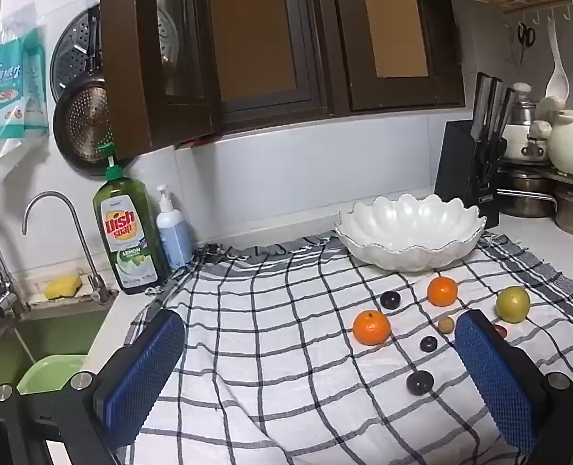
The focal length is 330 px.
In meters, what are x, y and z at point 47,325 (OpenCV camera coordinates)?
(-0.557, 0.219, 0.589)

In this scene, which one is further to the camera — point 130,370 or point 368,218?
point 368,218

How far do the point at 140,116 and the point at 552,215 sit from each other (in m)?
0.862

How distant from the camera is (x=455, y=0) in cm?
66.1

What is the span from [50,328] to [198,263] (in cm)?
40.8

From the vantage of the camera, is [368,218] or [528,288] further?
[368,218]

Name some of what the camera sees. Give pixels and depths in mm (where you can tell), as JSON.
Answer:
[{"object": "sink", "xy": [4, 357]}, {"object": "green dish soap bottle", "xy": [129, 237], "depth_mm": 574}, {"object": "checked cloth", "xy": [270, 389], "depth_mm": 342}, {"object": "small tan fruit", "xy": [445, 325], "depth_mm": 365}, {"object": "green-yellow fruit", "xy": [513, 304], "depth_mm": 333}, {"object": "white scalloped bowl", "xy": [412, 229], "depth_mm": 664}]

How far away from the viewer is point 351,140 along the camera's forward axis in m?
0.704

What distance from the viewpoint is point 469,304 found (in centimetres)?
40.6

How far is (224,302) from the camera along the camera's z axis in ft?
1.774

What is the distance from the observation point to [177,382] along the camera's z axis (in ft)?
1.194

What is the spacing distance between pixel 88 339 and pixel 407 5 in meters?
1.144

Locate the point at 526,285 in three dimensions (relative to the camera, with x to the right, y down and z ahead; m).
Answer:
(0.368, 0.088, 0.403)

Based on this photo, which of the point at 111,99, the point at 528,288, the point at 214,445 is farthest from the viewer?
the point at 528,288

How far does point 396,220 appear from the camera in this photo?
0.686m

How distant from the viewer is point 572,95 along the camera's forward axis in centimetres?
52.5

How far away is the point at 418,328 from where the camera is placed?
39.2 centimetres

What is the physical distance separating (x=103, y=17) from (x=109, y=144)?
274 millimetres
